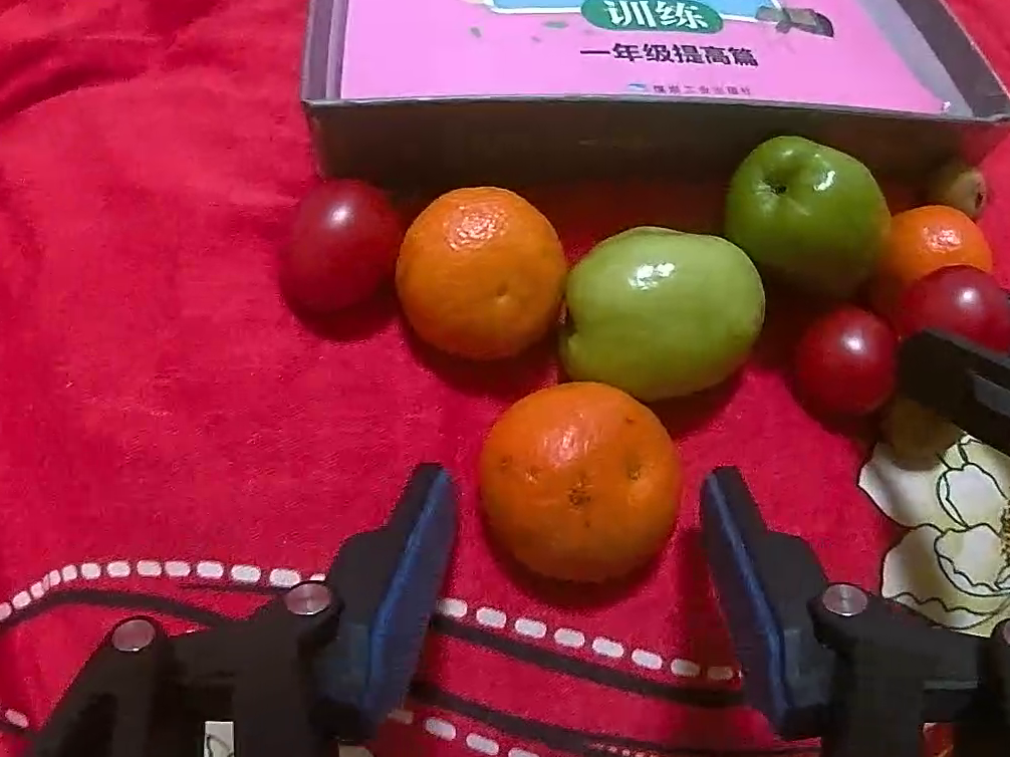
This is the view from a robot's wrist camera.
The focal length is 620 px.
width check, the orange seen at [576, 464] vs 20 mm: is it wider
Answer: yep
